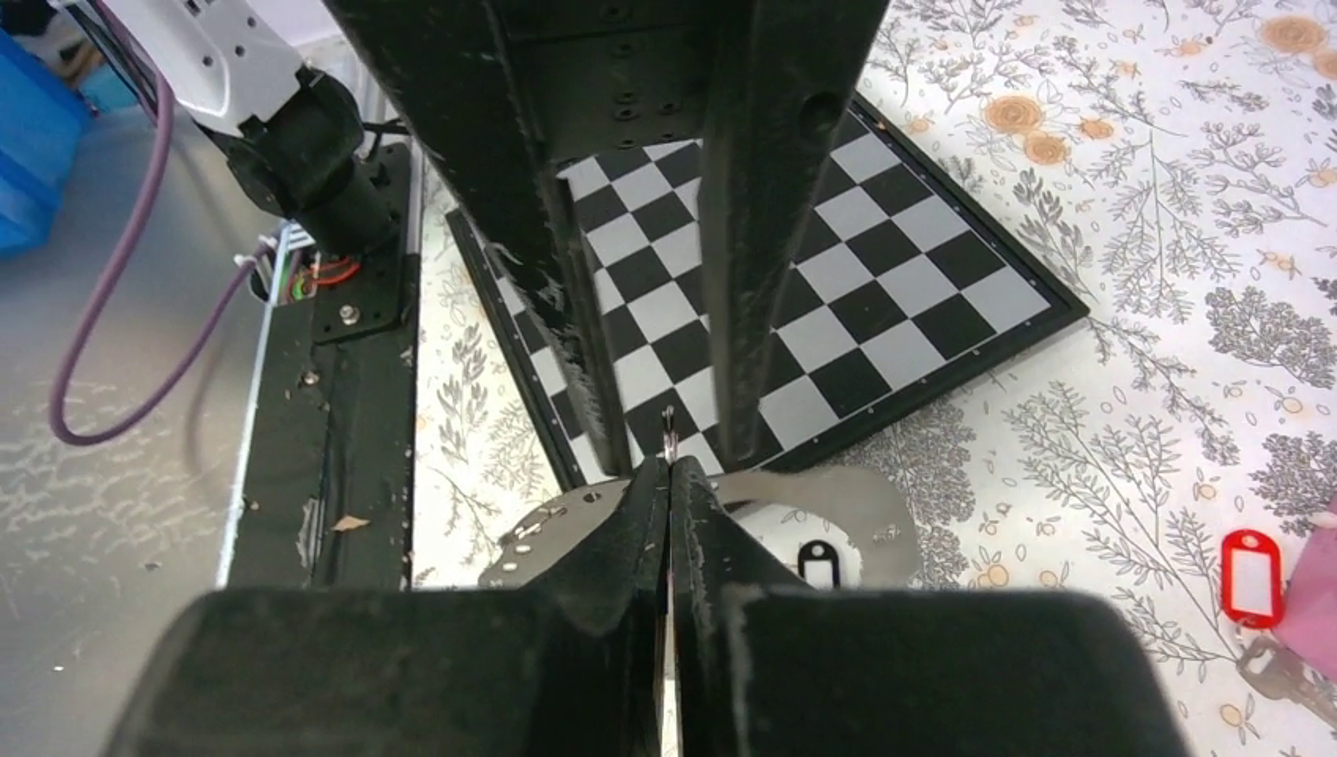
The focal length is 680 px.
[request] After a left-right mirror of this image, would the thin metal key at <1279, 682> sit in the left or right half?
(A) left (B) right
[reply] A
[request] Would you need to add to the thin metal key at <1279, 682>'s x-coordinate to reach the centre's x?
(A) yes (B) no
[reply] B
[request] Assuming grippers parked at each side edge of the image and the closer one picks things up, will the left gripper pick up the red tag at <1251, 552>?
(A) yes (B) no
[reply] B
